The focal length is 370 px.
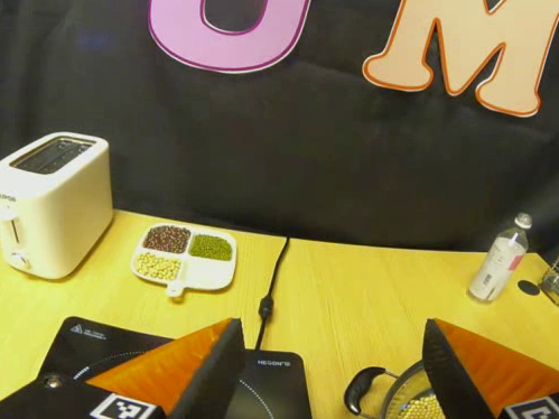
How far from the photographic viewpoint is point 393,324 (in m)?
0.473

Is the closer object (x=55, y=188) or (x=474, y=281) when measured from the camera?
(x=55, y=188)

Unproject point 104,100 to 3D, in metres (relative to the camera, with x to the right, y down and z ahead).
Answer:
(-0.301, -0.194, 0.525)

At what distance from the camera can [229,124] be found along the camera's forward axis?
54.2 centimetres

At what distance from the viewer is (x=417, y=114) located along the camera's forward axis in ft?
1.675

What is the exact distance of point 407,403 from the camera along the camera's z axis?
12.06 inches

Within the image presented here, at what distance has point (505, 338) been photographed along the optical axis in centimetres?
43.9

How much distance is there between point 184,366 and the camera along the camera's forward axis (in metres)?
0.113

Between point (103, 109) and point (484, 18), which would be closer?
point (484, 18)

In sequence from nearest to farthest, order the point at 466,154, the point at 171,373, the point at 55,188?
the point at 171,373, the point at 55,188, the point at 466,154

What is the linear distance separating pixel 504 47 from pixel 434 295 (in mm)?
474

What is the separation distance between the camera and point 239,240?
2.033 ft

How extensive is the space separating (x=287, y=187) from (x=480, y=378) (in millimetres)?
530

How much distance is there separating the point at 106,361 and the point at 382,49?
56.2cm

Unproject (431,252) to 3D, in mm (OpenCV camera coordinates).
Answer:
(297, 103, 658)

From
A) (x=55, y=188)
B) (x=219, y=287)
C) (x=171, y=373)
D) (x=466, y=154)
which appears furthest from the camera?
(x=466, y=154)

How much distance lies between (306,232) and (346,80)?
32.5 cm

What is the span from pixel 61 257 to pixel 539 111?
0.804 meters

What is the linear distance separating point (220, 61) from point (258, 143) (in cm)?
16.0

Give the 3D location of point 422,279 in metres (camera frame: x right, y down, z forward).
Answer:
(0.242, 0.144, 0.575)

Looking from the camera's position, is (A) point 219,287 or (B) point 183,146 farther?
(B) point 183,146

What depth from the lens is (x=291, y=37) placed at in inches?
17.77

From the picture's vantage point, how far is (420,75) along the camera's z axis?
1.530 ft
